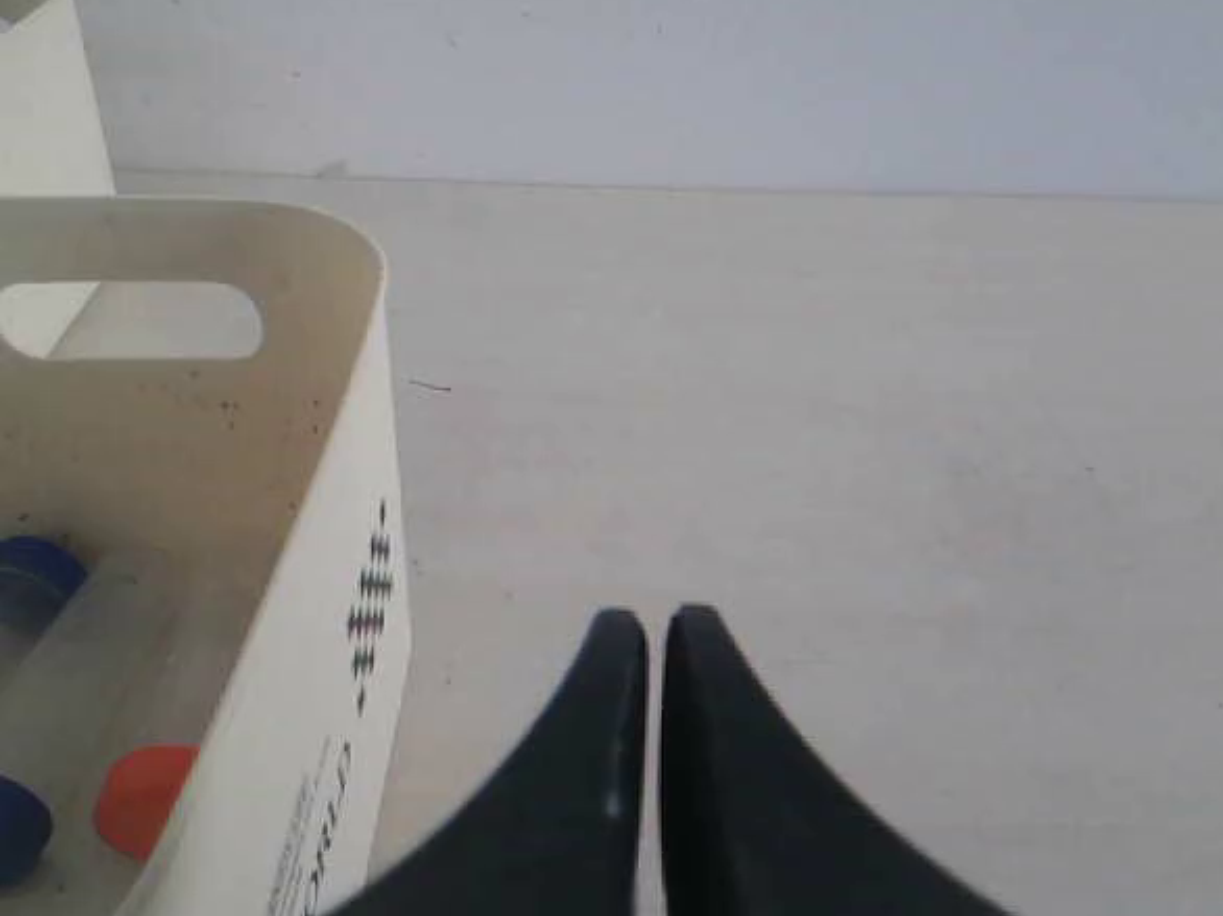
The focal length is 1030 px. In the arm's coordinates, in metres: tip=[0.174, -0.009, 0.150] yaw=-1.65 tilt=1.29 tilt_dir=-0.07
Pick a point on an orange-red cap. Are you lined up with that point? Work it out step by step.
Orange-red cap: at (145, 798)
Going straight down, the gripper lands: below the picture
Gap right in the picture ≈ -0.139 m
Gap up in the picture ≈ 0.085 m
Picture right, in the arm's axes = (cos(yaw), sin(yaw)) = (cos(-1.65), sin(-1.65)) = (-0.079, -0.997)
Picture up, in the arm's axes = (-sin(yaw), cos(yaw)) = (0.997, -0.079)
Move = gap right · picture right + gap up · picture up = -0.139 · (-0.079, -0.997) + 0.085 · (0.997, -0.079) = (0.096, 0.132) m
Goal = tip + move = (0.174, -0.009) + (0.096, 0.132) = (0.270, 0.123) m
Length of the move = √(0.096² + 0.132²) = 0.163 m
Lined up (within 0.02 m)? 0.163 ≥ 0.02, so no
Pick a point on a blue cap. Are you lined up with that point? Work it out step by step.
Blue cap: at (40, 576)
Going straight down, the gripper lands: below the picture
Gap right in the picture ≈ -0.208 m
Gap up in the picture ≈ 0.169 m
Picture right, in the arm's axes = (cos(yaw), sin(yaw)) = (cos(-1.65), sin(-1.65)) = (-0.079, -0.997)
Picture up, in the arm's axes = (-sin(yaw), cos(yaw)) = (0.997, -0.079)
Move = gap right · picture right + gap up · picture up = -0.208 · (-0.079, -0.997) + 0.169 · (0.997, -0.079) = (0.185, 0.194) m
Goal = tip + move = (0.174, -0.009) + (0.185, 0.194) = (0.359, 0.185) m
Length of the move = √(0.185² + 0.194²) = 0.268 m
Lined up (within 0.02 m)? 0.268 ≥ 0.02, so no
